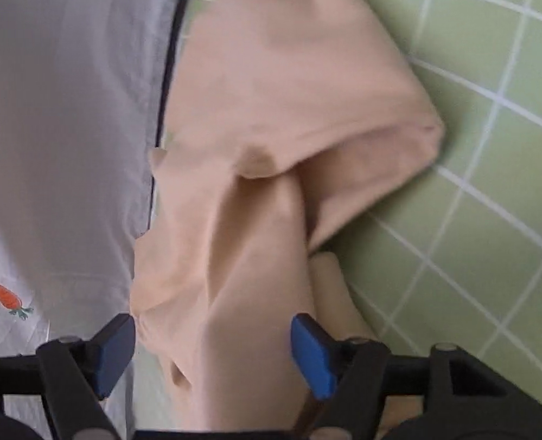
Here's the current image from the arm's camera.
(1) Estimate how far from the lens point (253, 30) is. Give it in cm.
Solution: 20.1 cm
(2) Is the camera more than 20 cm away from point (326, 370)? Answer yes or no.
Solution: no
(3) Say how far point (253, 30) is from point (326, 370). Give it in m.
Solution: 0.175 m
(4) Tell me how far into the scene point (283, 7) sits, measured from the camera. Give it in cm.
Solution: 18.8 cm
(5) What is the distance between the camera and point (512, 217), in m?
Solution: 0.132 m
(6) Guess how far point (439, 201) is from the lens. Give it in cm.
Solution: 15.8 cm
